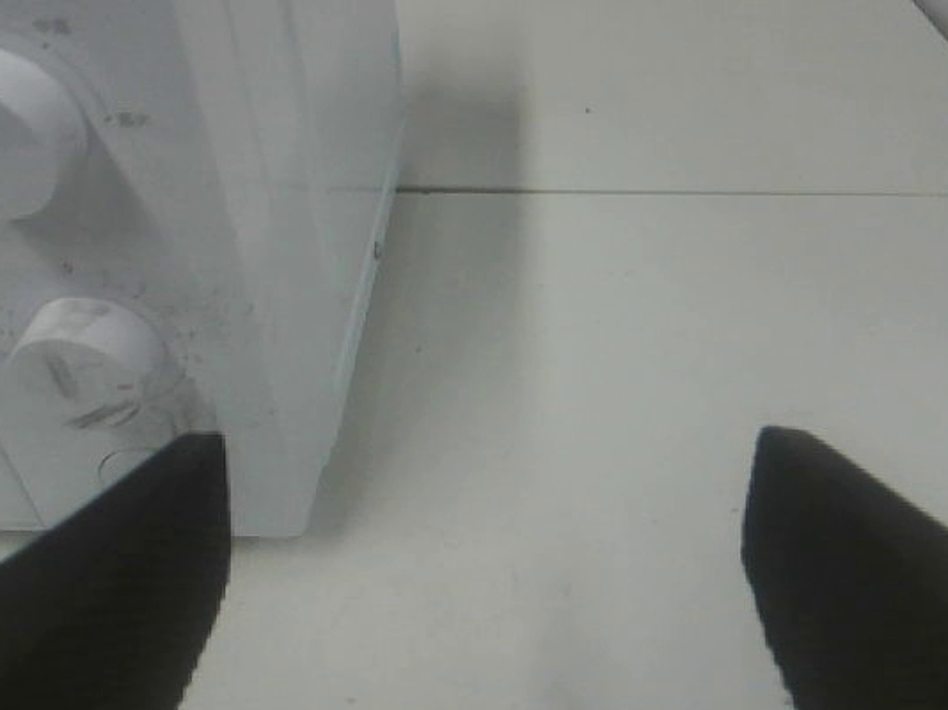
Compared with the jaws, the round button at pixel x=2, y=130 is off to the left.
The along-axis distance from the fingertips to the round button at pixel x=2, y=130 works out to 0.092 metres.
